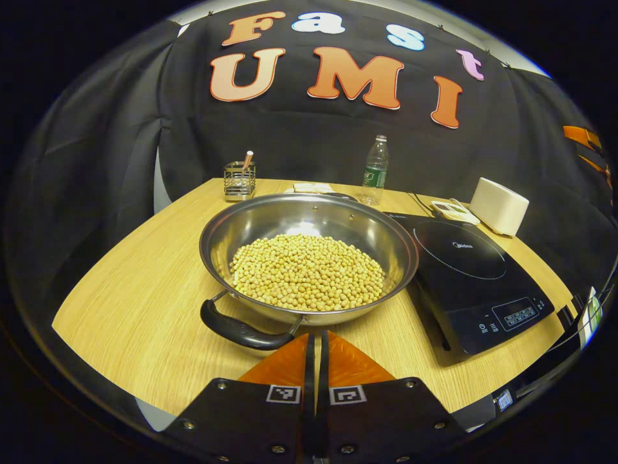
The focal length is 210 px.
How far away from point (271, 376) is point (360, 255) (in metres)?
0.246

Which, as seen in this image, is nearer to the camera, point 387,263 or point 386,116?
point 387,263

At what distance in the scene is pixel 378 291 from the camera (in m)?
0.231

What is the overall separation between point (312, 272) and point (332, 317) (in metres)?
0.110

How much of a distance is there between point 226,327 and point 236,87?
917 mm

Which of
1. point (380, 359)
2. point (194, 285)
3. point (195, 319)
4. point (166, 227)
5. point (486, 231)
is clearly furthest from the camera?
point (486, 231)

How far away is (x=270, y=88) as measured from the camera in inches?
23.63

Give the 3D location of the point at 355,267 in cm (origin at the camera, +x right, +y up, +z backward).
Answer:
(6.4, -5.6, -27.9)

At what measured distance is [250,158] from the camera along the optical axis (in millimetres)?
460

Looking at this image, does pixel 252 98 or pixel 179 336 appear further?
pixel 252 98

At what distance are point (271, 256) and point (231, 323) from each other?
0.159 m

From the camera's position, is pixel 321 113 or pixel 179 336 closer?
pixel 179 336

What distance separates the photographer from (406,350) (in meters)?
0.177

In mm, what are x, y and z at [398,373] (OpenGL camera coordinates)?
(92, -166, -149)

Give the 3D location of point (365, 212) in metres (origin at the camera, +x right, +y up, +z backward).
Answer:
(0.094, 0.037, -0.329)

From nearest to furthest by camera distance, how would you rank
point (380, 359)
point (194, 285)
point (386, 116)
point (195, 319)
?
point (380, 359) → point (195, 319) → point (194, 285) → point (386, 116)

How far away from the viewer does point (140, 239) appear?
0.332 metres

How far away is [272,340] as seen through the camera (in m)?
0.131

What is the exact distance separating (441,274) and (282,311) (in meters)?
0.223

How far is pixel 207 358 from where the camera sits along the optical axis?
0.512 feet

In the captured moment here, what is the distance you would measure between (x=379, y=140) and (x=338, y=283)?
1.488ft

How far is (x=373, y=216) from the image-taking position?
31.8cm

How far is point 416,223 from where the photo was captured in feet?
1.233
